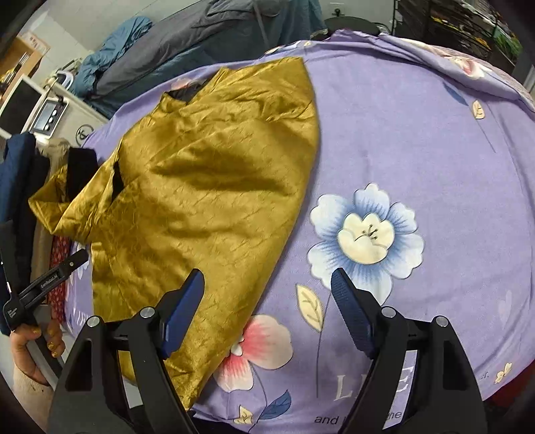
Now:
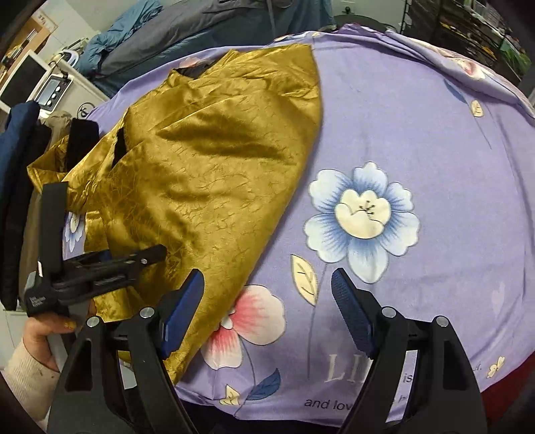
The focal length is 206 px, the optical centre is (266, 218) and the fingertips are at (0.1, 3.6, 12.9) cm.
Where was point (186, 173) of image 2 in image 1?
[184, 209]
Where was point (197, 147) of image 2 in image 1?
[193, 182]
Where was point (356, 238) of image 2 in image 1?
[360, 264]
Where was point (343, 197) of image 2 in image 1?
[345, 222]
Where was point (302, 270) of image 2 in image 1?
[306, 299]
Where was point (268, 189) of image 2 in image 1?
[268, 223]
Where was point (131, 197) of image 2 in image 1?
[132, 233]
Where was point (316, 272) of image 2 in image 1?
[321, 300]
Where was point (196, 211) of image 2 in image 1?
[198, 247]
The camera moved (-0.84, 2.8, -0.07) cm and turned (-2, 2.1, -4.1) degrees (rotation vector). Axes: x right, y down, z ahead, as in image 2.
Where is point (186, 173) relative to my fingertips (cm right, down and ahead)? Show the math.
Same point in image 1: (184, 209)
Lens distortion: too large to triangulate
Depth by eye ≈ 23.3 cm
Right of the camera ≈ -9.8 cm
Down from the camera ≈ -5.5 cm
From the fingertips = (right, down, depth) - fingertips = (-9.8, -5.5, 23.3) - (0.1, 3.6, 12.9) = (-9.9, -9.1, 10.4) cm
Is that point where the fingertips would close? no
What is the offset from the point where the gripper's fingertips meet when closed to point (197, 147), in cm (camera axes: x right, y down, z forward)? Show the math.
Same point in image 1: (193, 182)
Lens distortion: too large to triangulate
Depth by eye ≈ 23.9 cm
Right of the camera ≈ -8.7 cm
Down from the camera ≈ -8.9 cm
From the fingertips = (right, down, depth) - fingertips = (-8.7, -8.9, 23.9) - (0.1, 3.6, 12.9) = (-8.8, -12.5, 11.0) cm
Is that point where the fingertips would close? no
